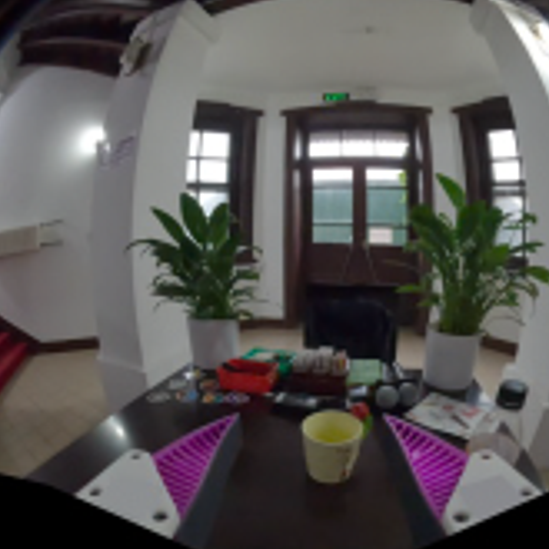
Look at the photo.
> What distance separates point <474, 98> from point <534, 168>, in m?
My estimate is 2.474 metres.
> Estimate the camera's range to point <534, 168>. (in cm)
I'd say 92.8 centimetres.
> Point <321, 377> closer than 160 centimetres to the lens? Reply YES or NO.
YES
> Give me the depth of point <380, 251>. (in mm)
3680 millimetres, roughly.
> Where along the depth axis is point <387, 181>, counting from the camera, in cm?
I'd say 355.6 centimetres.
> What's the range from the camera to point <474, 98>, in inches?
94.2 inches or so.
